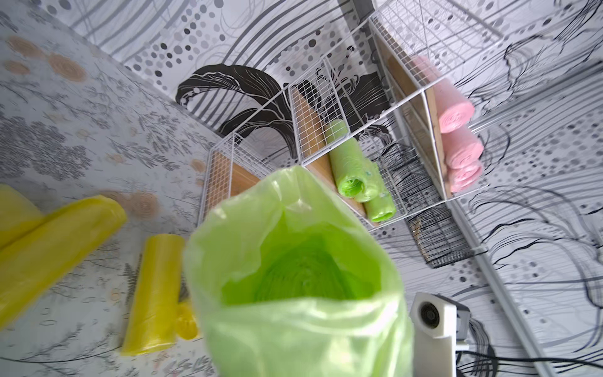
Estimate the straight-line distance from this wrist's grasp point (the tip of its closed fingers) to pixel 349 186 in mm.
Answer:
285

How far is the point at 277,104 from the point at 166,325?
0.482 metres

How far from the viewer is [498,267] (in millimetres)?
577

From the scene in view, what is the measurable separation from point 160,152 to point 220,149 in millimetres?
148

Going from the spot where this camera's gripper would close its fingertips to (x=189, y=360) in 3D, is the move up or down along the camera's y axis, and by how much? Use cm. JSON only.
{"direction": "down", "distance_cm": 17.8}

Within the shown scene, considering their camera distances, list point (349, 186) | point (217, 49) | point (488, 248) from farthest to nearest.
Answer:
point (488, 248), point (217, 49), point (349, 186)

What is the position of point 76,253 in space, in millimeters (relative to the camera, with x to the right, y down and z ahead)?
(-240, 62, 222)

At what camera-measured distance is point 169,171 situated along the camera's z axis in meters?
0.393

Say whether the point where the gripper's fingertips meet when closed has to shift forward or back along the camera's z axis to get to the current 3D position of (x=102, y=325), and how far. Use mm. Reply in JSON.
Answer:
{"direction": "forward", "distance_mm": 151}

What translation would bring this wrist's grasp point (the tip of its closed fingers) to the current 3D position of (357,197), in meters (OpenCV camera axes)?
(0.101, -0.036, 0.315)

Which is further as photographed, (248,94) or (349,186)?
(248,94)

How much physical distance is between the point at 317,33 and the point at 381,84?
0.216m

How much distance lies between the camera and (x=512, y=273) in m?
0.558

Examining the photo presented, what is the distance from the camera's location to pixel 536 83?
63.2 centimetres

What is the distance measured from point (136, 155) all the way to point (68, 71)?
5.55 inches

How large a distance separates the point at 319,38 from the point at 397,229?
620 mm

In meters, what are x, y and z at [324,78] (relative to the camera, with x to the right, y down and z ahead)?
(0.049, -0.257, 0.524)

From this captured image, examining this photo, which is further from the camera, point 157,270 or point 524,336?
point 524,336

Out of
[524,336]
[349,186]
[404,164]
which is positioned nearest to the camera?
[349,186]

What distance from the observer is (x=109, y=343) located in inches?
9.62

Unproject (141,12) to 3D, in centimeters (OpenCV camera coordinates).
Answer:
(-28.6, -28.9, 36.9)

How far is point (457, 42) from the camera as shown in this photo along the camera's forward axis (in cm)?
49.9

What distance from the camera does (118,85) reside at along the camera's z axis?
37.7 cm

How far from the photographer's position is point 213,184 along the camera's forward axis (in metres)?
0.435

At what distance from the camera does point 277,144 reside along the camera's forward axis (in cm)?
66.4

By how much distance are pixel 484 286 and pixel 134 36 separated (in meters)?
0.983

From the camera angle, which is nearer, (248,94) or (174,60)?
(174,60)
